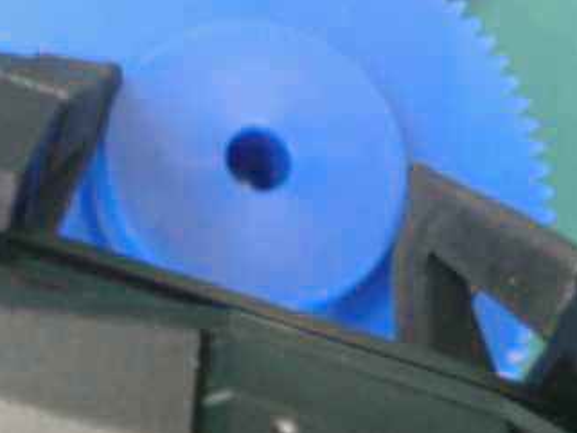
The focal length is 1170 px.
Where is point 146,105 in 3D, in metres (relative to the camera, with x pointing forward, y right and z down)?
(0.168, -0.020, -0.016)

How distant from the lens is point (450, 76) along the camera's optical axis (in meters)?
0.18

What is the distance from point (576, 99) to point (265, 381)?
0.19 meters

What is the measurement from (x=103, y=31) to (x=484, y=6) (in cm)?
12.6

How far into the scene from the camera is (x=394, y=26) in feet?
0.58

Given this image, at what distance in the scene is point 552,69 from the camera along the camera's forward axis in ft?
0.89

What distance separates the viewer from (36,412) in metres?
0.09

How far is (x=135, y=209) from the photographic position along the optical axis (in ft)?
0.55

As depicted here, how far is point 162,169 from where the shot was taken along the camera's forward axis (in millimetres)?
168

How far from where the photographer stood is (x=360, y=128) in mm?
172

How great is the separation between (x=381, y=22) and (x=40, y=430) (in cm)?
10.5

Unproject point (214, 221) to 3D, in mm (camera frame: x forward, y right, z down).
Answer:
(169, -11, 1)

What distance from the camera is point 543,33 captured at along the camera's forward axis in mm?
270

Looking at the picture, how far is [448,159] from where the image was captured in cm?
18.0

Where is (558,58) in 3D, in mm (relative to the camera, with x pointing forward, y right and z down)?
(270, 61, -36)
